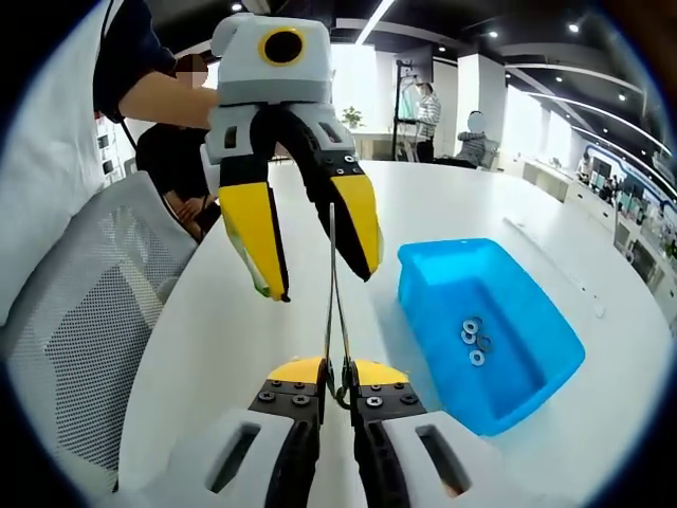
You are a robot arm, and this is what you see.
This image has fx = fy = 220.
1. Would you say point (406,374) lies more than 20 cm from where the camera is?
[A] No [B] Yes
A
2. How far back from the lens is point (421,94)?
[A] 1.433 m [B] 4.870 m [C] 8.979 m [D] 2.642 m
A
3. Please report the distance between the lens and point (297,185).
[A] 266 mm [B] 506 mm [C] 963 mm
B
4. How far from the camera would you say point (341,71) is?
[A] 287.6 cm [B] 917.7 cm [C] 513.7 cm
A
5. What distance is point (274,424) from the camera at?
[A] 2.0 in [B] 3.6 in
A
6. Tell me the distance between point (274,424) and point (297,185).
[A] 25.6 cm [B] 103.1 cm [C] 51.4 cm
C
